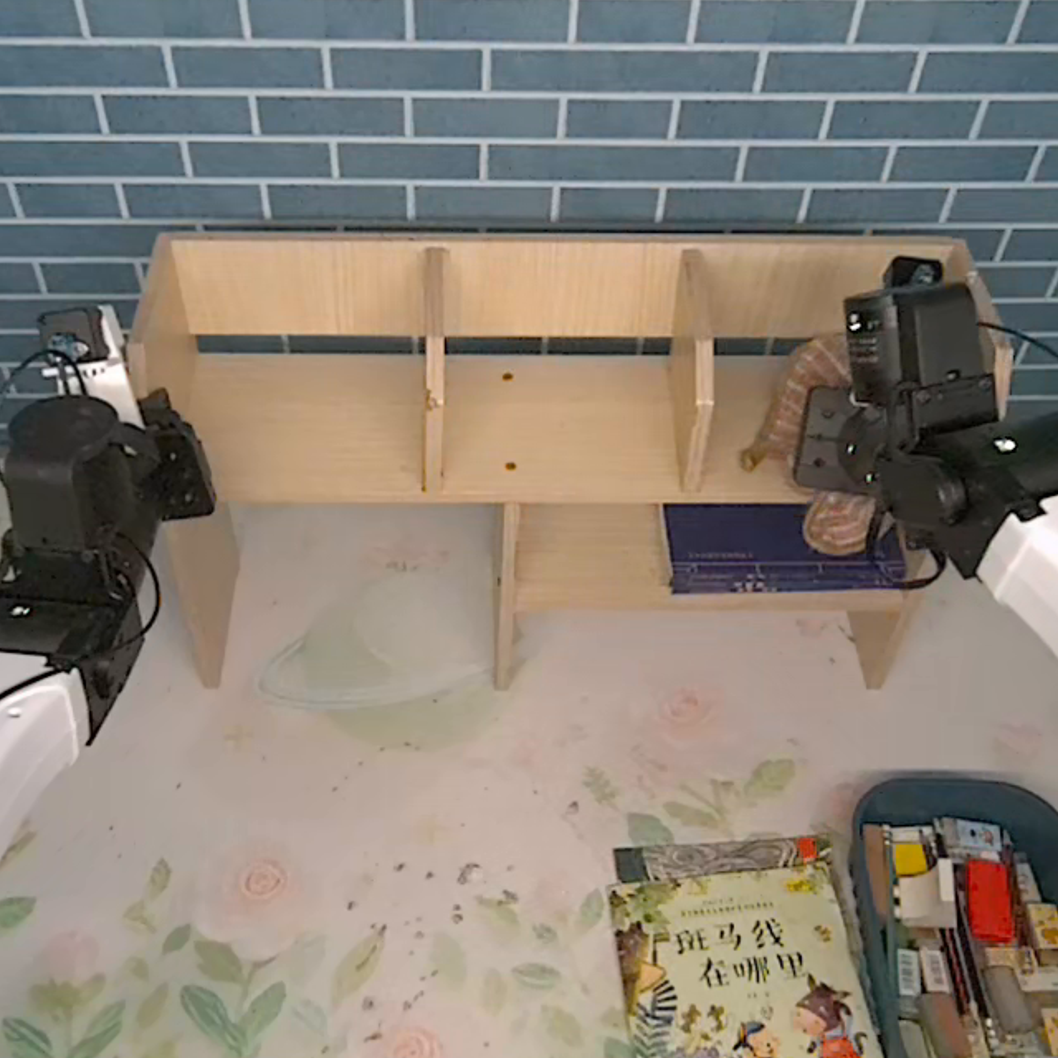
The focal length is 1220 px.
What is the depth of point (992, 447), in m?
0.589
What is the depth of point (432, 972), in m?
0.897
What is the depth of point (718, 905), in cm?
91.3
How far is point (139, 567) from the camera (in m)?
0.693
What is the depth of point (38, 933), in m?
0.915
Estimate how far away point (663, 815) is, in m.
0.977
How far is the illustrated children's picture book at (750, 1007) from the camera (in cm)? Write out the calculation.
True size: about 17.8 cm
Edge pixels: (628, 1027), (873, 987)
Size in the image = sqrt((873 - 628)^2 + (1027 - 987)^2) = 248 px
Distance = focal length * true size / size in the image = 1220 * 17.8 / 248 = 87.6 cm
